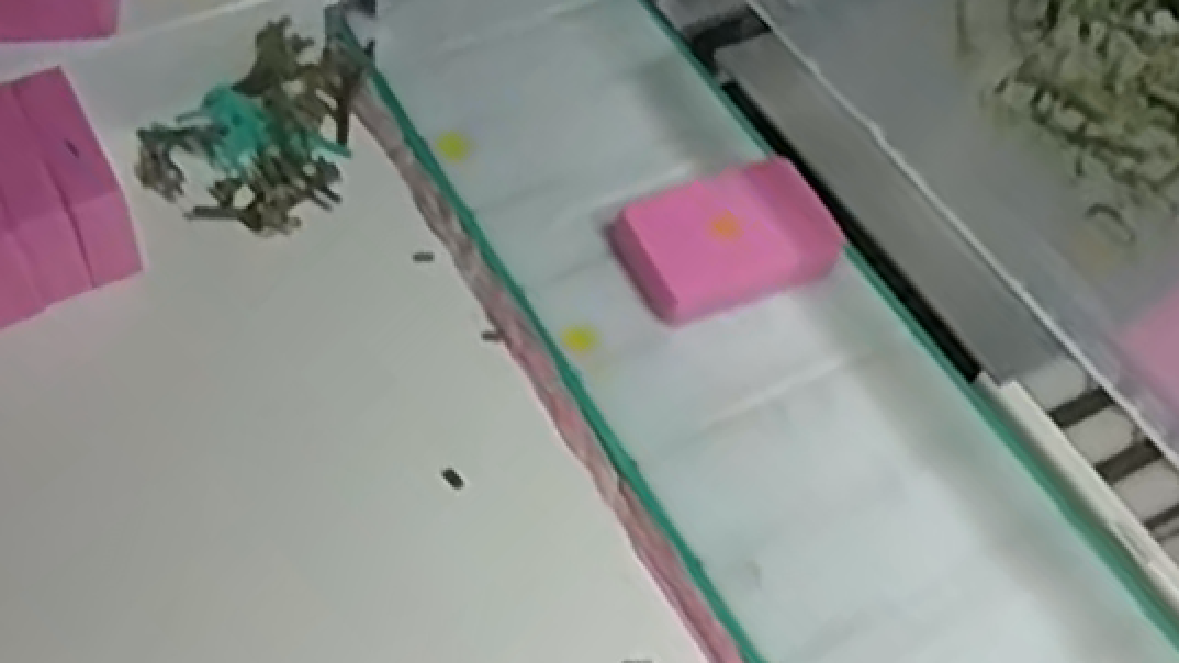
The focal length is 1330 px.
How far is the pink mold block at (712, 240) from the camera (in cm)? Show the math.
Endpoints: (627, 273), (827, 208)
True size ~ 7.4 cm
Apparent size = sqrt((827 - 627)**2 + (273 - 208)**2) = 210 px
Depth = focal length * true size / apparent size = 1330 * 7.4 / 210 = 46.9 cm
